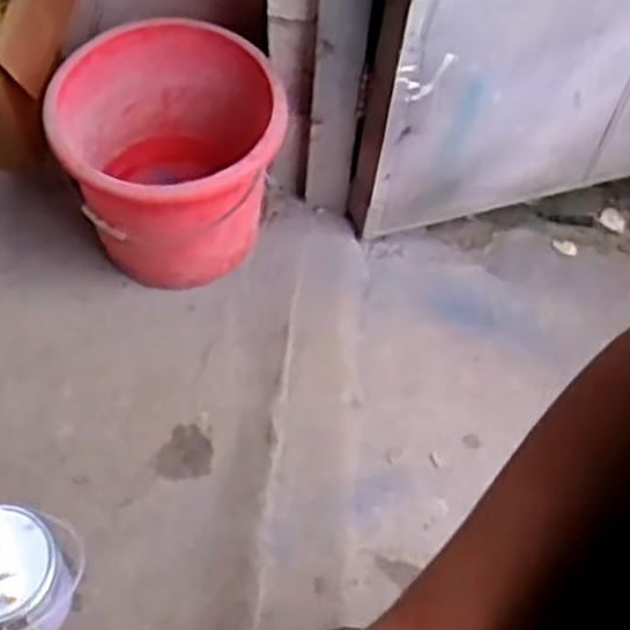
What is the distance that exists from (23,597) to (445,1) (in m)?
0.99

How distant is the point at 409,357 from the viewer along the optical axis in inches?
64.24

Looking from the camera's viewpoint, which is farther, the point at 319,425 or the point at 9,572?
the point at 319,425

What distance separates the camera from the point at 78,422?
157.0 cm

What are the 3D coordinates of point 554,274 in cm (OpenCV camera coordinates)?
(50.0, -8.6, 191.5)

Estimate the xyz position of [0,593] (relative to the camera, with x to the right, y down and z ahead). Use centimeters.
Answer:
(-39.6, 35.0, 114.4)

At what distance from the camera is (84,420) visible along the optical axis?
1566 millimetres

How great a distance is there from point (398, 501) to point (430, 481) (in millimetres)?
67

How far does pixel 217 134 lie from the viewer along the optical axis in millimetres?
1781

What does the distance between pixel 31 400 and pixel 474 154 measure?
0.91 m

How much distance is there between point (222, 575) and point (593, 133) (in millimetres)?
1087

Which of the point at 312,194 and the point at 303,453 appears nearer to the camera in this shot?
the point at 303,453

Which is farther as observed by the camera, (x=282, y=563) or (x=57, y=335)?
(x=57, y=335)

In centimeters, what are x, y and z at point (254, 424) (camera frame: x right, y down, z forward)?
(-10.1, 18.2, 151.7)

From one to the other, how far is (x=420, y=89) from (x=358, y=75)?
0.356 ft

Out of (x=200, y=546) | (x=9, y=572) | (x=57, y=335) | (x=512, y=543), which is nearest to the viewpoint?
(x=512, y=543)

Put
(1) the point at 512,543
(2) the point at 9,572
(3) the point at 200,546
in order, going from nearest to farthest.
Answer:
(1) the point at 512,543, (2) the point at 9,572, (3) the point at 200,546

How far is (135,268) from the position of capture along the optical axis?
1.60 m

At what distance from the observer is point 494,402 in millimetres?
1592

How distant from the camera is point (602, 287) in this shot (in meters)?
1.86

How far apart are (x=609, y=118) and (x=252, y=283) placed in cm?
75.8

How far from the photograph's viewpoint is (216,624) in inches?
53.04

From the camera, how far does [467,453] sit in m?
1.52
